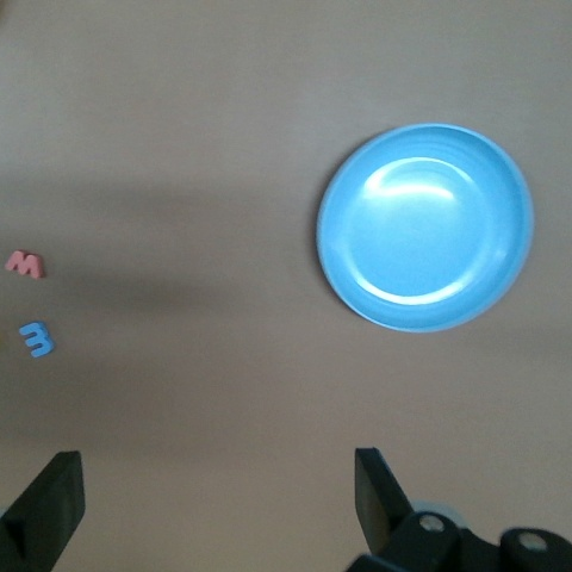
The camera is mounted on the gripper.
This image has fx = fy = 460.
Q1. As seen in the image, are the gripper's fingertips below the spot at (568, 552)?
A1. no

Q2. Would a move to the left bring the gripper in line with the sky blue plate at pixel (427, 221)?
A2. no

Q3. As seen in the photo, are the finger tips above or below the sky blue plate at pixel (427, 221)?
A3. below

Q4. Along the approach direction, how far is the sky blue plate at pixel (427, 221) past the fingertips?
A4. 29.6 cm

